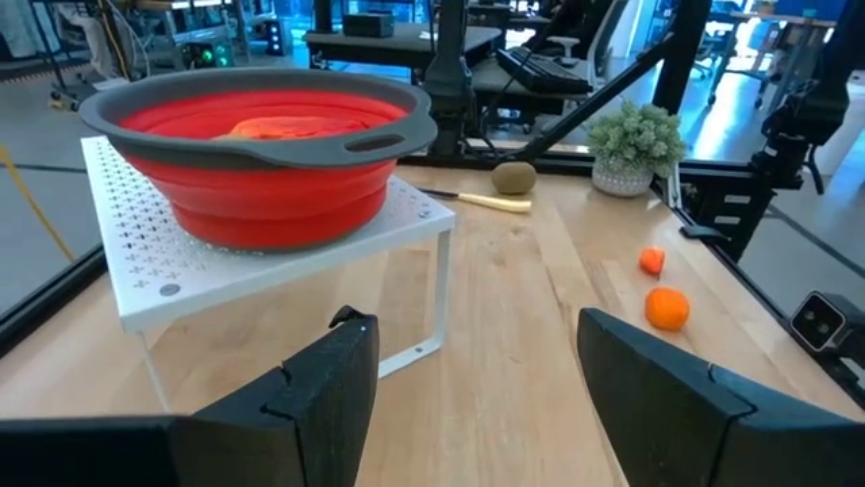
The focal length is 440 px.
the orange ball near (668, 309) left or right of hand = Right.
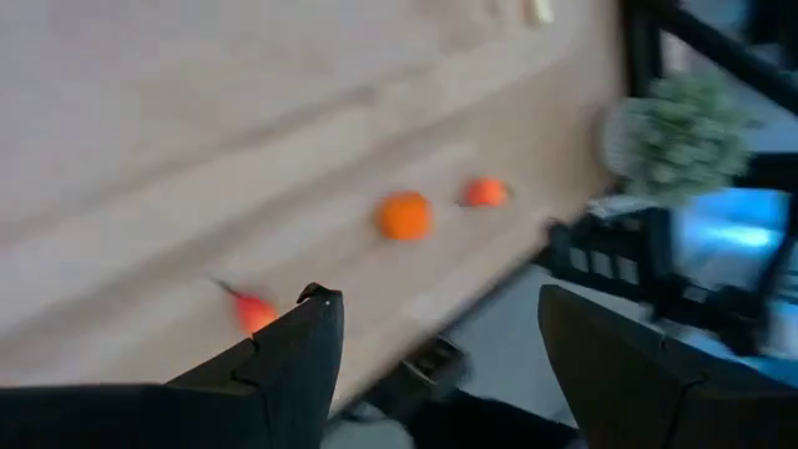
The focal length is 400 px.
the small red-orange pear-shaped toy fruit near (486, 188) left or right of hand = Right.
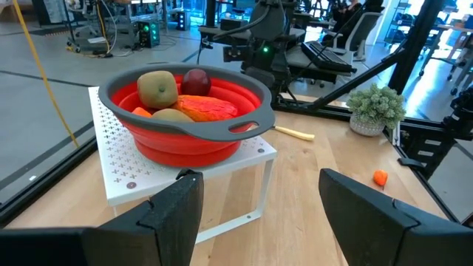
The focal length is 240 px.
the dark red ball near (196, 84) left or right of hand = Left.
